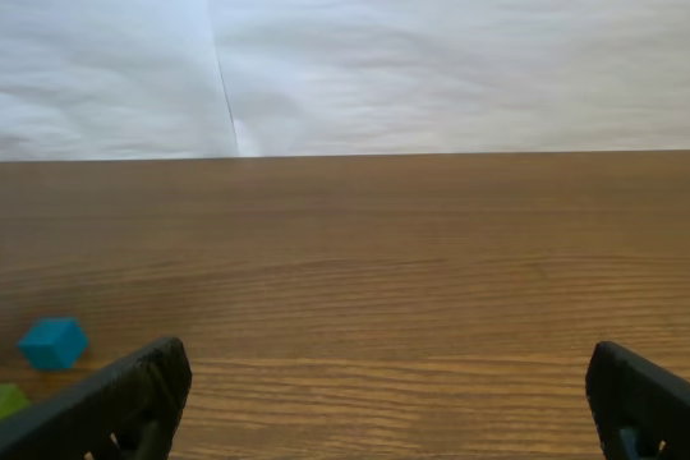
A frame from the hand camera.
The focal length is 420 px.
Prompt: For the quickest grab of the blue cube at (x=53, y=344), should the gripper parked at the right or left edge of the picture be used?
Response: Left.

Prompt: Say someone nudges the blue cube at (x=53, y=344) straight away from the middle of the picture. Would it slide right or left?
Response: Left.

